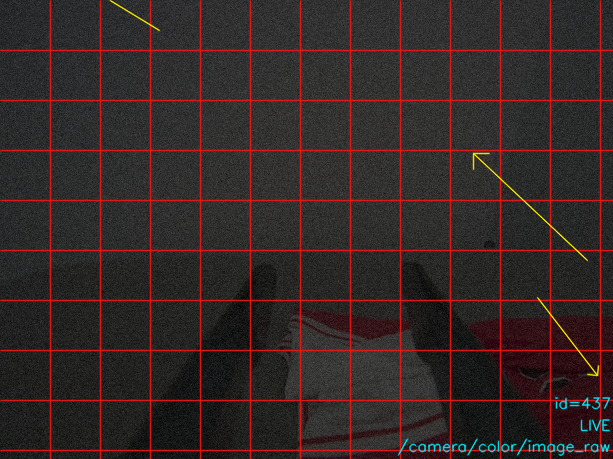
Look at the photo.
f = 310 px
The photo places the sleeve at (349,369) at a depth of 0.25 m.
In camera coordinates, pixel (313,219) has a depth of 0.69 m.
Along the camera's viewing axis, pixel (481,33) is 0.56 m out.
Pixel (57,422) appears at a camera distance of 0.25 m.
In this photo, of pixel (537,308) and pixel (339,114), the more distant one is pixel (339,114).
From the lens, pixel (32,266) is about 0.69 m away.
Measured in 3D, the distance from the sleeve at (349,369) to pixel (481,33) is 0.65 m.
